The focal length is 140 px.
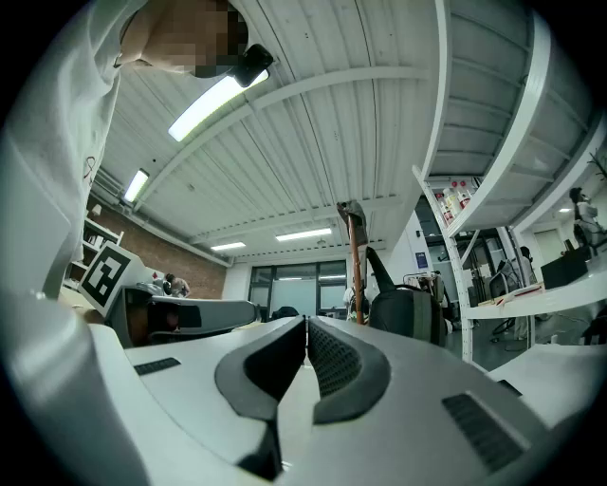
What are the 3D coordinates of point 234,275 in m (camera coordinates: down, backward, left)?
(1.163, -5.100, 2.778)

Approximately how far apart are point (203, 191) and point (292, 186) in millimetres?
1716

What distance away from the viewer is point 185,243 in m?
3.666

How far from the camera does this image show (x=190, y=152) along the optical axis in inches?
51.59

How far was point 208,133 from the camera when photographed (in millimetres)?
1152

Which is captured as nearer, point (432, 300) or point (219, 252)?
point (432, 300)

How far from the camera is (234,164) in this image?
5.981 ft

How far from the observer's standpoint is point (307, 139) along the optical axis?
151.0 cm

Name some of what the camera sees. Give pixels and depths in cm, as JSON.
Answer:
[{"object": "backpack", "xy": [409, 312], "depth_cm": 43.0}, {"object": "pole", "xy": [357, 271], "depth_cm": 66.4}]

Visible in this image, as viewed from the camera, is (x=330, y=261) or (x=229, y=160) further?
(x=330, y=261)

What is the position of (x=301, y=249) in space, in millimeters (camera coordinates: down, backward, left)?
(118, -4475, 189)

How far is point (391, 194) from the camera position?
2.250 m

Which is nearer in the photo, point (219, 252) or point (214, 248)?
point (214, 248)

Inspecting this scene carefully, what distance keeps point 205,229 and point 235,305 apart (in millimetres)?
4361

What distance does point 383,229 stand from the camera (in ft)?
10.848

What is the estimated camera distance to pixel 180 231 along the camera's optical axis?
3.562 meters

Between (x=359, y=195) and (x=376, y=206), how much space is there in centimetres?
35.4

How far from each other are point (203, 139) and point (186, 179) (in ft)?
4.071
